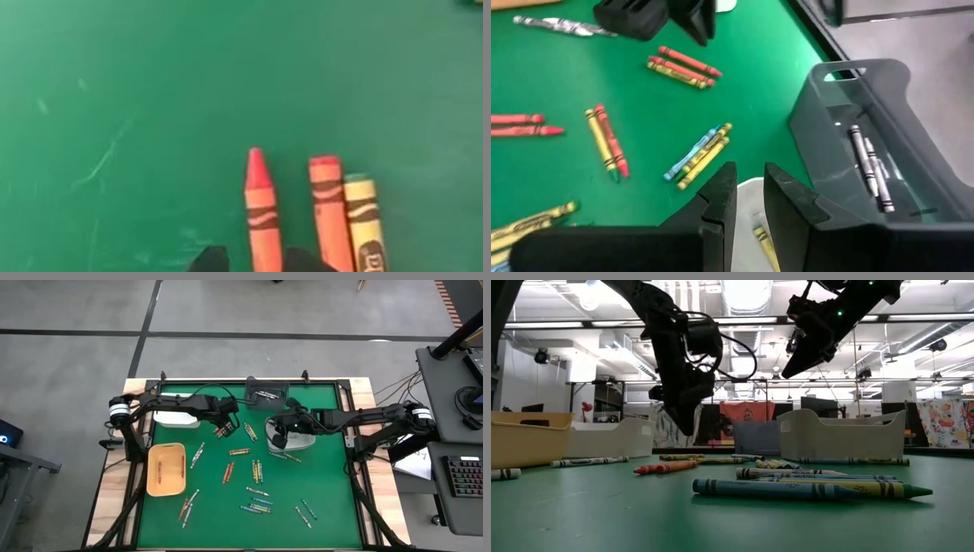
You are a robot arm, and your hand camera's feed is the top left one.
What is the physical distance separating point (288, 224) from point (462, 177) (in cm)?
5.1

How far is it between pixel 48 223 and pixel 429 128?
11.9 centimetres

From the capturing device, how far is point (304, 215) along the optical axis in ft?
0.503

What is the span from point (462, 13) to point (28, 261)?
151 millimetres

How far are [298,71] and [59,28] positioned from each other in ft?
0.249

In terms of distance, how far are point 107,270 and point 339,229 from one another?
0.072 meters

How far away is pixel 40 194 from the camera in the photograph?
0.160 meters

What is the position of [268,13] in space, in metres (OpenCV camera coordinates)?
(0.007, -0.036, 0.159)

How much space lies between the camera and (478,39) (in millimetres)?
154

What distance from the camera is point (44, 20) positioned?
0.540 feet

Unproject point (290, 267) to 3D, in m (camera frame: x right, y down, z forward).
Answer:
(0.009, 0.024, 0.095)

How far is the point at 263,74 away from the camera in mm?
158

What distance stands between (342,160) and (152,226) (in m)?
0.060

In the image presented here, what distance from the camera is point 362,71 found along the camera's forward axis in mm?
156

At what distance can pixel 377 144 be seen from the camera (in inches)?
6.05

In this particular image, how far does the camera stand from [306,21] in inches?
6.22

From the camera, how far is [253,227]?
14.7cm

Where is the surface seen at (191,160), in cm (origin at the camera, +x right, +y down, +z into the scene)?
(-1.6, 0.8, 15.7)
